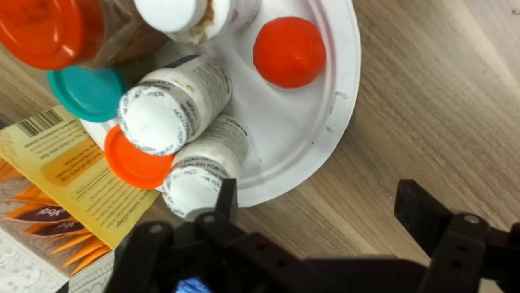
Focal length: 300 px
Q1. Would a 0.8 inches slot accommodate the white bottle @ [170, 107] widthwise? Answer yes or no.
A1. no

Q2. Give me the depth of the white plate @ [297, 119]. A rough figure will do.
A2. around 9 inches

